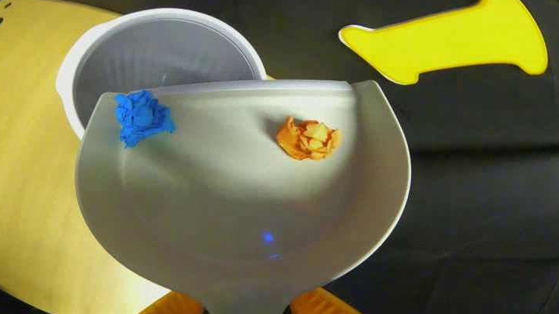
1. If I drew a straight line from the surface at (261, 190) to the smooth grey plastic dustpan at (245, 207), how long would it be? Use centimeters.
1.7 cm
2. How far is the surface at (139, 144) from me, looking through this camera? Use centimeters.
16.4 cm
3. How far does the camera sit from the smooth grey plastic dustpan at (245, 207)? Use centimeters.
16.0 cm
